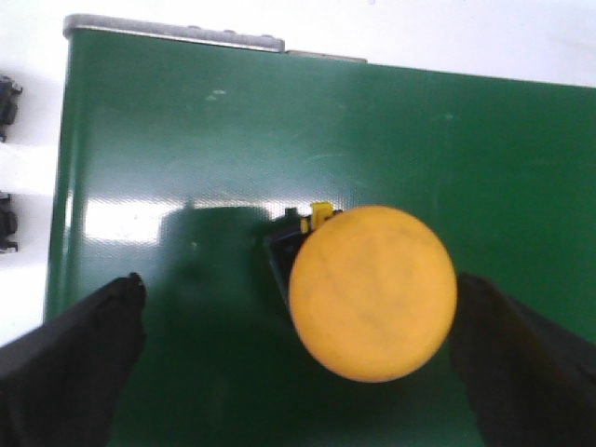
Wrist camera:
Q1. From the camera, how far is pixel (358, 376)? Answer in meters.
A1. About 0.10 m.

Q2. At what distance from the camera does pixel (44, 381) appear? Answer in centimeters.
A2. About 8 cm.

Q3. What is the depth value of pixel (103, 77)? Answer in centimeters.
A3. About 16 cm.

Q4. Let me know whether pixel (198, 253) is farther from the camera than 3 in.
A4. Yes.

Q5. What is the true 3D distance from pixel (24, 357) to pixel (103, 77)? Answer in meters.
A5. About 0.12 m.

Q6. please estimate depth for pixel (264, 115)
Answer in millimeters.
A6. About 172 mm.

